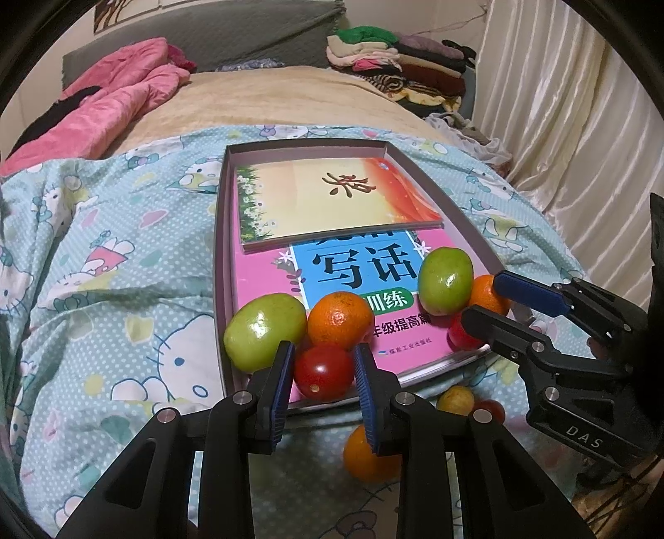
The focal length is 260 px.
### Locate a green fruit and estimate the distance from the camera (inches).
(264, 332), 4.9in

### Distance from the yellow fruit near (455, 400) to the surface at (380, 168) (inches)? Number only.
10.9

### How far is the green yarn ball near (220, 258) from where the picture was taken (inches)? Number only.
Not in the image

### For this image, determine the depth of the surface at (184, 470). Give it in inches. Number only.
2.0

